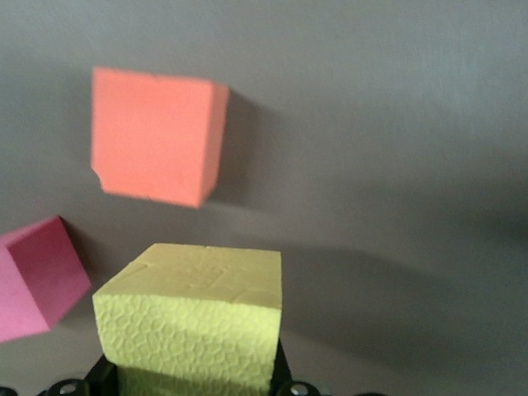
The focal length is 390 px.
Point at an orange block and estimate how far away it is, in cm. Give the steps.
Location: (157, 138)
Endpoints: (147, 198), (162, 76)
Apparent size = sqrt((162 - 147)**2 + (198 - 76)**2) = 123 px
Actual size ~ 6.1 cm
Distance = focal length * actual size / apparent size = 390 * 6.1 / 123 = 19.3 cm
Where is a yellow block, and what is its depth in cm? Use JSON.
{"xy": [194, 326], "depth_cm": 11.7}
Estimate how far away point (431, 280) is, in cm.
25.3
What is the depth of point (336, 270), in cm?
26.1
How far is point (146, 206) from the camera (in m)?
0.268
